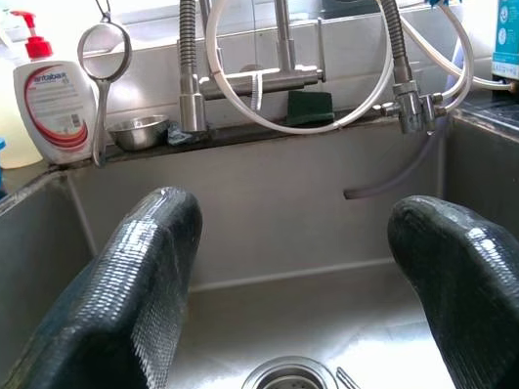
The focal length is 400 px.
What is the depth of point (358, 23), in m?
0.531
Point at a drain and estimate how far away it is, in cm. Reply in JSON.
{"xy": [293, 387], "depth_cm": 43.0}
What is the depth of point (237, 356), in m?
0.482
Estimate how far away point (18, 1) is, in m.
0.527
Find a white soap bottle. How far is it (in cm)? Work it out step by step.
Pixel: (52, 87)
Endpoints: (41, 36), (70, 161)
Size in pixels = sqrt((70 - 41)^2 + (161 - 36)^2) = 128 px
Real size ≈ 15.8 cm
Depth = focal length * real size / size in pixels = 400 * 15.8 / 128 = 49.4 cm
